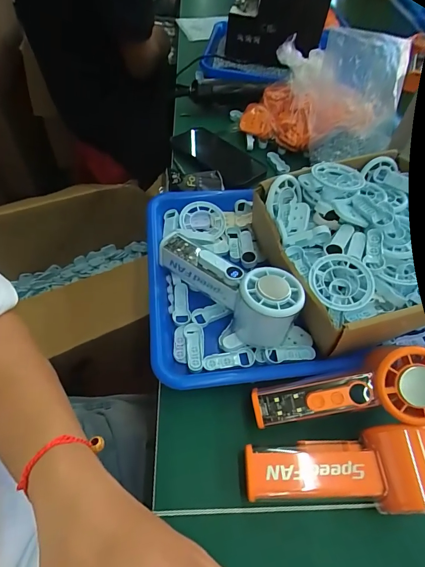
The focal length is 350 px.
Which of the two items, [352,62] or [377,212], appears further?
[352,62]

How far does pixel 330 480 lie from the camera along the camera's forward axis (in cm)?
26.2

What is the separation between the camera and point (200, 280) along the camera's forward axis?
1.135 feet

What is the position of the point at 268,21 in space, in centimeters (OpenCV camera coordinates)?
(9.8, -46.1, 61.0)

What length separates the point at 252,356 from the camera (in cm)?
33.8

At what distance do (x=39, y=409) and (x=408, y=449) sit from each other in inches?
10.79

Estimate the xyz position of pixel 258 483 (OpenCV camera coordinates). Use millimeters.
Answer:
(35, 153, 265)

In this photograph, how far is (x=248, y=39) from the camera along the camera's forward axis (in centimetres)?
62.9

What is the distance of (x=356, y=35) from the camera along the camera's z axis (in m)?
0.39

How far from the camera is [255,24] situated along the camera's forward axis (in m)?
0.62

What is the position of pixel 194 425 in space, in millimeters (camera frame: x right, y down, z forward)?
(-16, 129, 317)

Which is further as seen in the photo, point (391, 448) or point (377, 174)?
point (377, 174)

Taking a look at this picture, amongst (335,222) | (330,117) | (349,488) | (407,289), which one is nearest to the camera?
(349,488)

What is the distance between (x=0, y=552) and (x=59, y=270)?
0.71 m

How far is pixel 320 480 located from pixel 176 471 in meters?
0.12

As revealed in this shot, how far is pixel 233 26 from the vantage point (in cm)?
63.2

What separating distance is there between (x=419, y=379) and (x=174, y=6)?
1.52 meters

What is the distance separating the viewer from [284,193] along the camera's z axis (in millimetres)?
367

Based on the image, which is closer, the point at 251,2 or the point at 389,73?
the point at 389,73

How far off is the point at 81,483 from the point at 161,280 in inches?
8.76

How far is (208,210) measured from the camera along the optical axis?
43.4 cm

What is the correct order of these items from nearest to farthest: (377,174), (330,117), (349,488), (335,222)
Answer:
1. (349,488)
2. (335,222)
3. (377,174)
4. (330,117)

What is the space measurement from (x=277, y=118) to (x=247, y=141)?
5.5 centimetres
